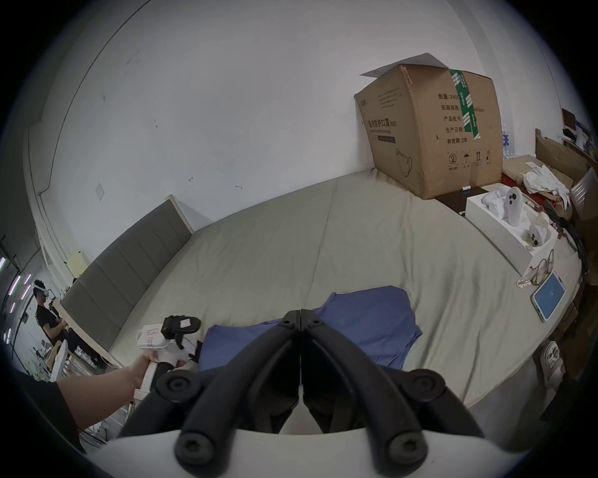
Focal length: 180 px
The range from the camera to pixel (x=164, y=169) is 42.1 in.
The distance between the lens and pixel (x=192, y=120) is 34.9 in.
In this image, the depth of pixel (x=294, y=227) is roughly 27.6 in.
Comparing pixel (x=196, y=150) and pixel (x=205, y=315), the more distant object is pixel (x=196, y=150).
